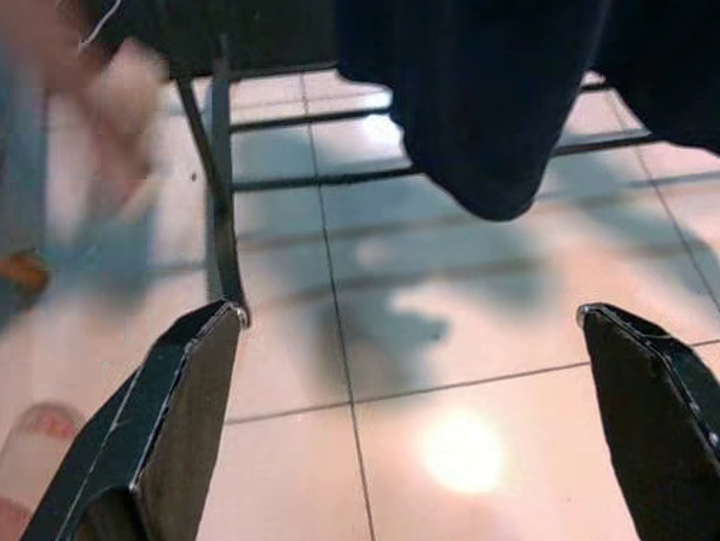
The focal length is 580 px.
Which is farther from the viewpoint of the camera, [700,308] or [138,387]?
[700,308]

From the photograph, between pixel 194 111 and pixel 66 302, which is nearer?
pixel 194 111

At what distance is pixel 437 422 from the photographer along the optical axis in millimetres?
775

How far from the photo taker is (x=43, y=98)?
31.06 inches

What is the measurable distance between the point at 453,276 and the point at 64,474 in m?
0.819

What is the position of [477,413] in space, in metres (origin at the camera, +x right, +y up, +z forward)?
(0.159, -0.191, 0.778)

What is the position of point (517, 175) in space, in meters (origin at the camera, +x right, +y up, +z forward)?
(0.142, 0.085, 0.510)

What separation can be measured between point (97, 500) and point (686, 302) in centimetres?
94.1

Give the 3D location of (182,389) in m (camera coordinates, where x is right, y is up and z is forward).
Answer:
(-0.024, -0.016, 0.080)

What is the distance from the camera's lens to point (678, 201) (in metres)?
0.938

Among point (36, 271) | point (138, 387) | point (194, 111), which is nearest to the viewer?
point (138, 387)

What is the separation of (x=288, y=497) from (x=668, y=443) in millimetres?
719

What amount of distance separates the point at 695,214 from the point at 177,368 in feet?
3.373

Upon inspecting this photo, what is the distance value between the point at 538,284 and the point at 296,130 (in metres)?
0.490

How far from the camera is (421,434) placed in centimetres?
76.8

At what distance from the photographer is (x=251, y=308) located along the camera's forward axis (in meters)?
0.857

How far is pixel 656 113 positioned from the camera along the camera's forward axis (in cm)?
69.6

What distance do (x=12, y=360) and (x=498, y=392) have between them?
684 millimetres

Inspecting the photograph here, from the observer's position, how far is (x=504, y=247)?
891mm

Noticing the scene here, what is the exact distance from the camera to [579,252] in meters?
0.885

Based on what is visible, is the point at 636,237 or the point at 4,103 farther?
the point at 636,237

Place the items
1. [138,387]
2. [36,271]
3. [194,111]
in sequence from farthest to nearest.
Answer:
[36,271] > [194,111] > [138,387]

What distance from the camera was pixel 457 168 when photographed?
543 mm
